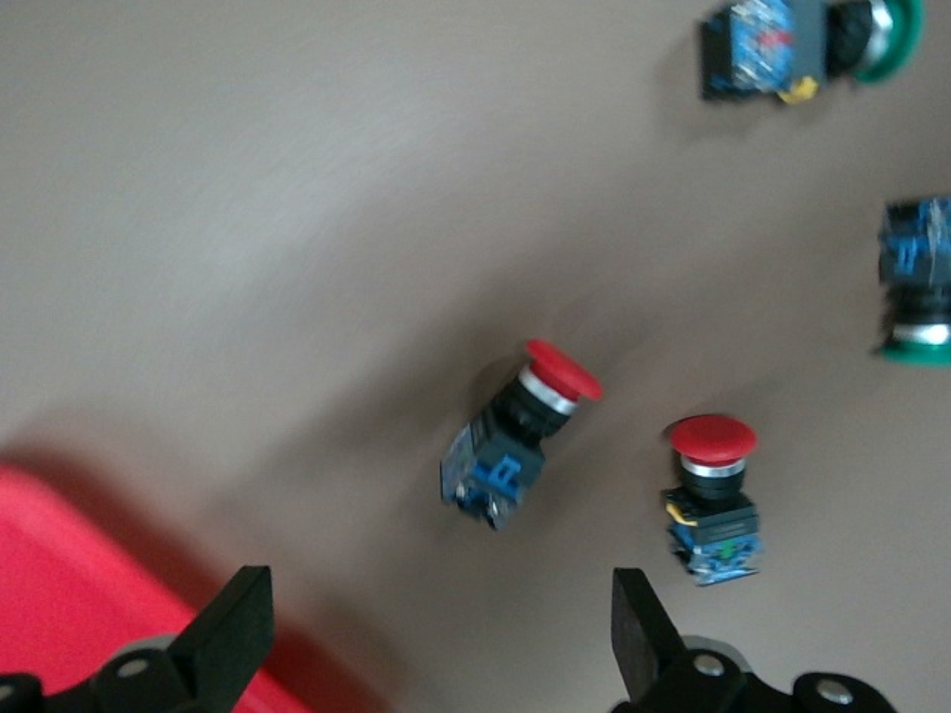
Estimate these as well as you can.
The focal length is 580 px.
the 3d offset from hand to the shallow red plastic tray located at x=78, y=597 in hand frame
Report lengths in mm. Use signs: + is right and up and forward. -171, -52, 89
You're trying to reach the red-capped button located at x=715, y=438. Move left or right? right
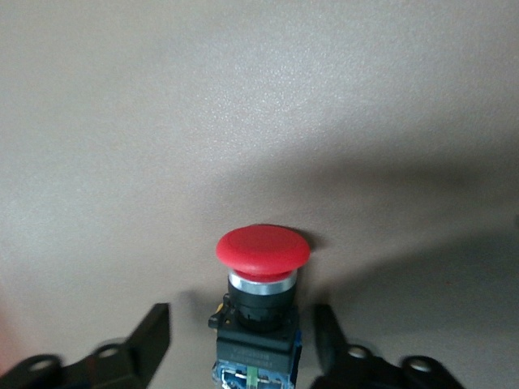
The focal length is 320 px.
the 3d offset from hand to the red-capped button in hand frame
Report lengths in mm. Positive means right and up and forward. 11, 43, -34
